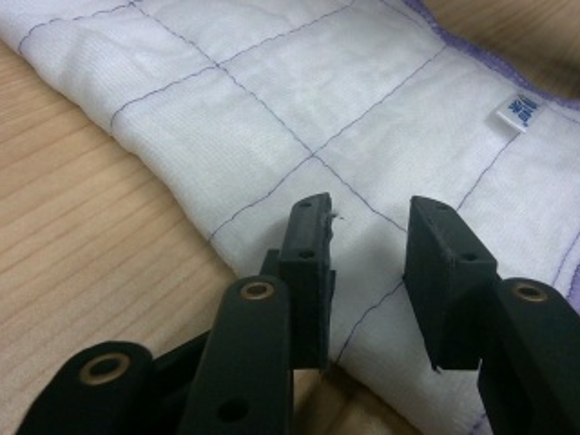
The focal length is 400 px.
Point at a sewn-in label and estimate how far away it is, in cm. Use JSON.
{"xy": [519, 111], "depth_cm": 15.8}
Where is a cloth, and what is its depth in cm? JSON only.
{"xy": [278, 100], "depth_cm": 13.0}
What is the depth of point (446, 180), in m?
0.12
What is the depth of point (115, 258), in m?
0.10
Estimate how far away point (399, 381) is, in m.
0.09
